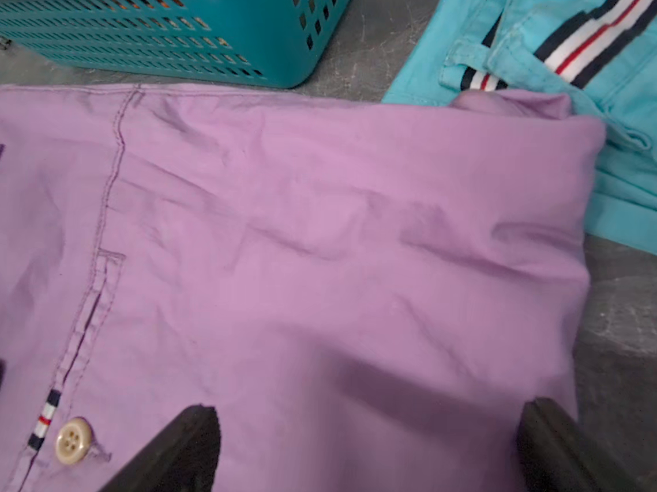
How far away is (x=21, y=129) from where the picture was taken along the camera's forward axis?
0.654ft

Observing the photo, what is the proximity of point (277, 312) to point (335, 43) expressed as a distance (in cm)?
16.4

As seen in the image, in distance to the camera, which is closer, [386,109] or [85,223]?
[386,109]

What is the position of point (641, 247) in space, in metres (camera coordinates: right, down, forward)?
(0.104, 0.000, 0.118)

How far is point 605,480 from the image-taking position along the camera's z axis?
6.5 centimetres

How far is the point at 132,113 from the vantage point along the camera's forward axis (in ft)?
0.615

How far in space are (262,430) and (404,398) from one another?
0.048 metres

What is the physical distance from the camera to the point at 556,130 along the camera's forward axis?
0.116 meters

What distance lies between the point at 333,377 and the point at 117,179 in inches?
5.21

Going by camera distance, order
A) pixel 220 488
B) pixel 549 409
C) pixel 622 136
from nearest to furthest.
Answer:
1. pixel 549 409
2. pixel 622 136
3. pixel 220 488

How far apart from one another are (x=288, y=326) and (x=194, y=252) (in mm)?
55

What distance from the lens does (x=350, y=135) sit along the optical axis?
0.142m

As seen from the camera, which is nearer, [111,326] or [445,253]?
[445,253]

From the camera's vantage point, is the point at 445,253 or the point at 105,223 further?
the point at 105,223

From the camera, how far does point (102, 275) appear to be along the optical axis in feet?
0.592

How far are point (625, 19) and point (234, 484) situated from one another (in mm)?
200

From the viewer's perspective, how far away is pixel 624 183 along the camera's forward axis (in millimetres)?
118

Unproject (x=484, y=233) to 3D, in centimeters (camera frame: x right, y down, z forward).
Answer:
(5.1, -0.4, 12.0)

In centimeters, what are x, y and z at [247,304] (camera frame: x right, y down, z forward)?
(-2.9, 1.9, 14.8)

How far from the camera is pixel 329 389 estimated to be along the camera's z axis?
0.128 metres

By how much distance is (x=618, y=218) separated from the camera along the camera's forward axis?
0.394ft

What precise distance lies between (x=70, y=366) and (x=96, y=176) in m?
0.077

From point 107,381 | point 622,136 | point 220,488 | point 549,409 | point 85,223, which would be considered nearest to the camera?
point 549,409
